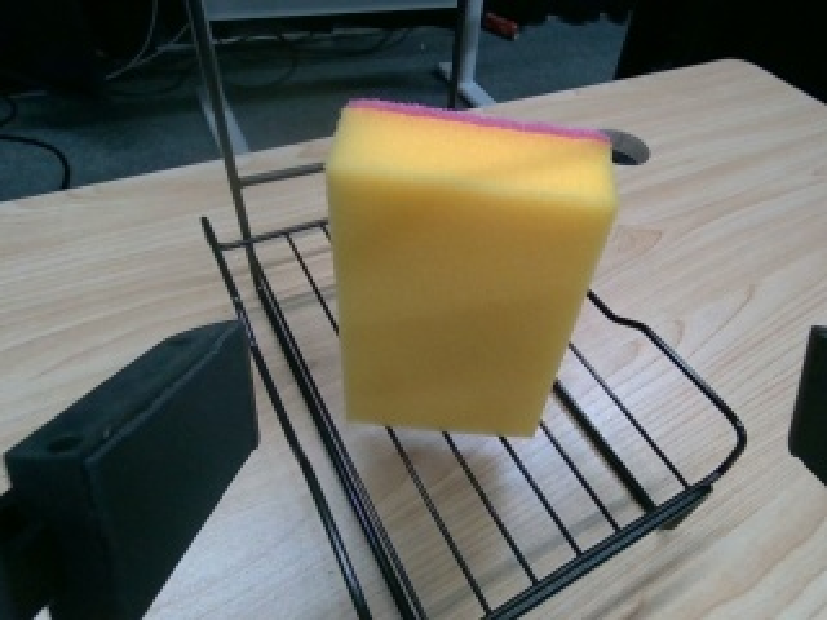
Measure the width of the sponge located at x=474, y=197 from the image. -> 6.6 centimetres
